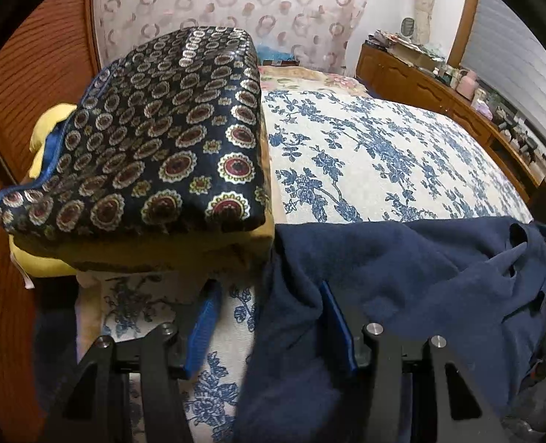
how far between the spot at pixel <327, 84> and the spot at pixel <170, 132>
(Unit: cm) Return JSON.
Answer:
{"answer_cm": 129.8}
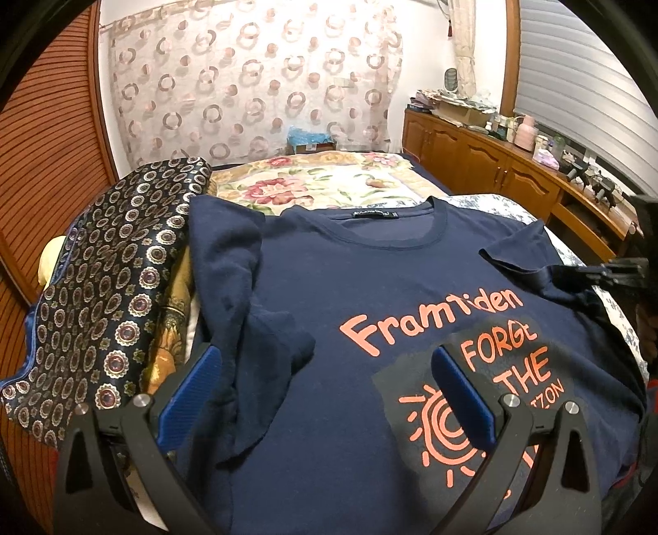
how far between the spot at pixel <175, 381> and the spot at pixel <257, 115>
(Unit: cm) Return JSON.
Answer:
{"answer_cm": 194.4}
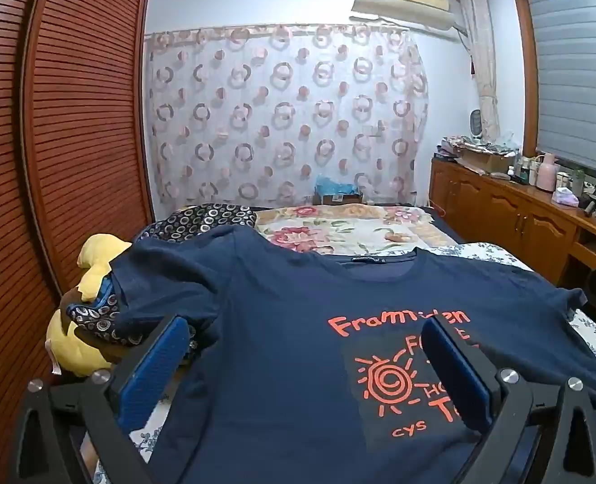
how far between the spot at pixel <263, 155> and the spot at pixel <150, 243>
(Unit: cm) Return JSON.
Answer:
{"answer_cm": 181.7}
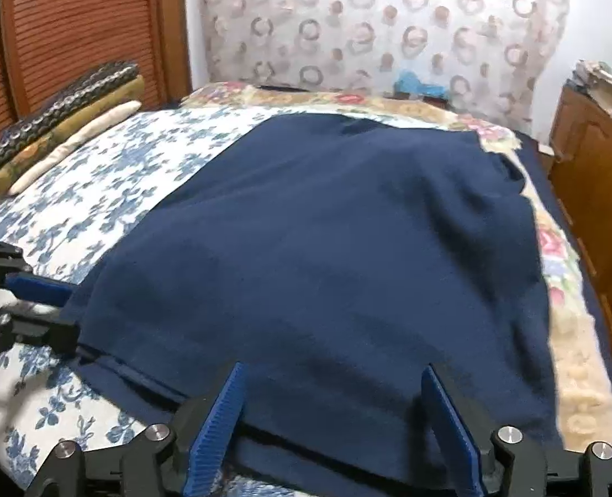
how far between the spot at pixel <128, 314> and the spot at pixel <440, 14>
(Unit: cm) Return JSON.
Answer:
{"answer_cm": 209.3}
